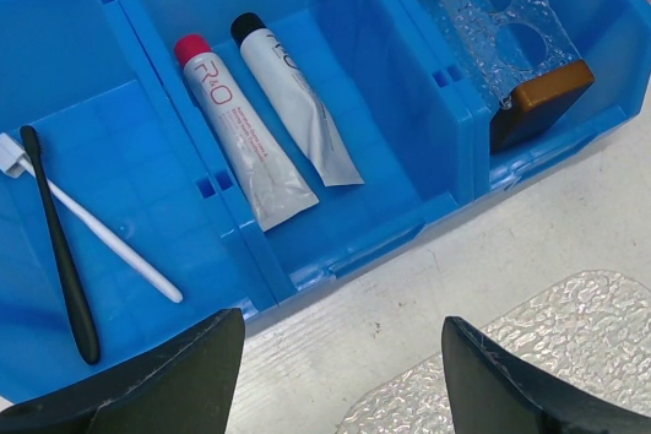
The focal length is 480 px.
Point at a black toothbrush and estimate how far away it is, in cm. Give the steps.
Location: (80, 315)
Opposite edges: (22, 126), (94, 363)
Apparent size = √((94 - 22)² + (363 - 126)²) = 248 px
Physical size ≈ 17.8 cm
Distance = focal length × physical size / apparent size = 480 × 17.8 / 248 = 34.5 cm
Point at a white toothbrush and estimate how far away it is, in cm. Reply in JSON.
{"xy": [6, 153], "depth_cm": 34.2}
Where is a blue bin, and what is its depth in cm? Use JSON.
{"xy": [71, 58], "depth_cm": 33.0}
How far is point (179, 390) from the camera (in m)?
0.100
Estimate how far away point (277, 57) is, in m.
0.362
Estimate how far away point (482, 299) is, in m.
0.374
